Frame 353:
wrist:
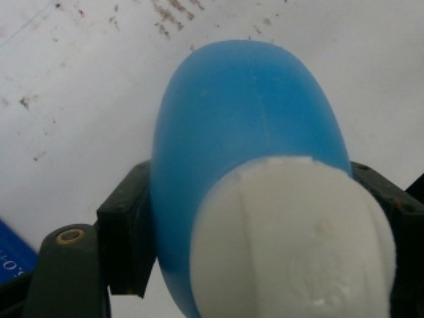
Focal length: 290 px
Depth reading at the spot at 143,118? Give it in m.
about 0.226 m

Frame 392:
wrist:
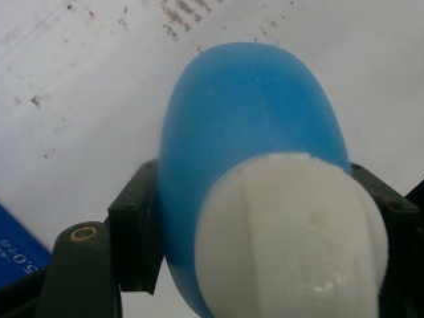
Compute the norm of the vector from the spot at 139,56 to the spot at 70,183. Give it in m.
about 0.114 m

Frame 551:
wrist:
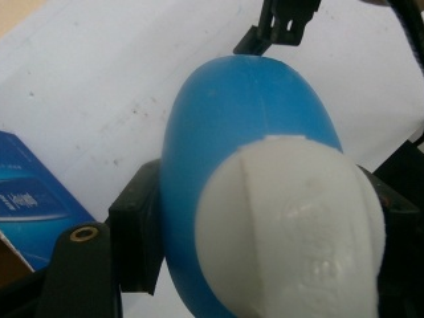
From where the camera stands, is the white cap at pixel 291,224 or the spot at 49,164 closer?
the white cap at pixel 291,224

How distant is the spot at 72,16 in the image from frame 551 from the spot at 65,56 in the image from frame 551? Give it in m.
about 0.060 m

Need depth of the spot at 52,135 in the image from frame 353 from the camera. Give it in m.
about 0.223 m

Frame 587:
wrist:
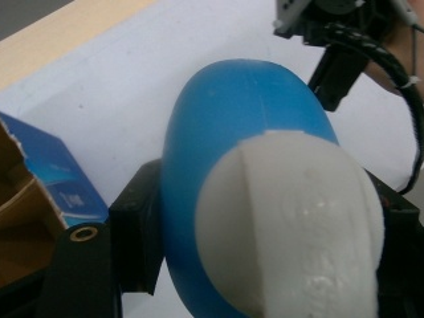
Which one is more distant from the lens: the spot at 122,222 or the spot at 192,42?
the spot at 192,42

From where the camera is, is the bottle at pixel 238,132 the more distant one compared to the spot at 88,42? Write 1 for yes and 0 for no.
0

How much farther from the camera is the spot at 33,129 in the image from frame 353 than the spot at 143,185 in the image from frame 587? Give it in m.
0.137 m

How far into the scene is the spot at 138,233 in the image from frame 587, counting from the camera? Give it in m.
about 0.072 m

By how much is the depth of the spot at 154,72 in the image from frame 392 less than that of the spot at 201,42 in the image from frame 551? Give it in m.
0.192 m

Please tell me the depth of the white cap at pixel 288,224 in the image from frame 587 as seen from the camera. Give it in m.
about 0.053 m

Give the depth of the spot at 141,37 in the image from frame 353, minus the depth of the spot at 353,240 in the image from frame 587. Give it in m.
0.169 m

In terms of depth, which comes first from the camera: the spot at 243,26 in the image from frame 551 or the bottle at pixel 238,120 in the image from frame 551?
the bottle at pixel 238,120 in the image from frame 551

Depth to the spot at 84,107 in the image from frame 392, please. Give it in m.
about 0.228 m

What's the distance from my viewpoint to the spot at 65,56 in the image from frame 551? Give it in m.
about 0.422 m

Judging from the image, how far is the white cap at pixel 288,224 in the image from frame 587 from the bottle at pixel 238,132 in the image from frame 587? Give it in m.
about 0.027 m

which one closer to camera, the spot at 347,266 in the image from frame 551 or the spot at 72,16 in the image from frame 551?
the spot at 347,266 in the image from frame 551

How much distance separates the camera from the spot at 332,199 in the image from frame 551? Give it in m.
about 0.055 m

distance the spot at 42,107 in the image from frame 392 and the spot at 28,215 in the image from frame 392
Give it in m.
about 0.086 m

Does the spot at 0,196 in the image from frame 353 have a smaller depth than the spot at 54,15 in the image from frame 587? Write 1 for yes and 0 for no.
1

